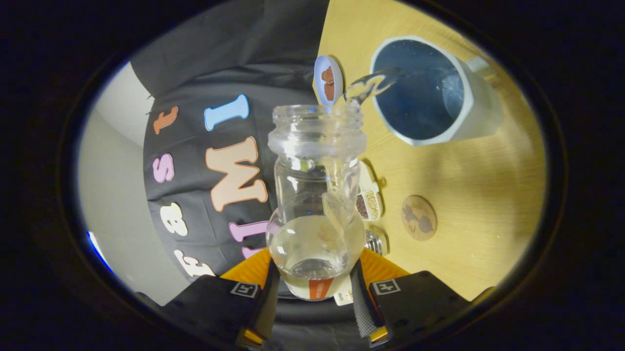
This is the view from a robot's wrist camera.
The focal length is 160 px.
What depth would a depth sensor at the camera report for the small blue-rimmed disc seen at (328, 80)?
401mm.
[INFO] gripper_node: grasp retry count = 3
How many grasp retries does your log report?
3 retries
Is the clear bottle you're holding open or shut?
Open
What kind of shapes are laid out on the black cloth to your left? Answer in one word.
Letters
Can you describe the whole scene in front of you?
A gripper with black and orange fingers is holding a clear bottle while liquid is poured toward it from a pale blue cup. To the right is a light wooden surface with a round brown disc and other small items. To the left, colourful letters lie on a black cloth.
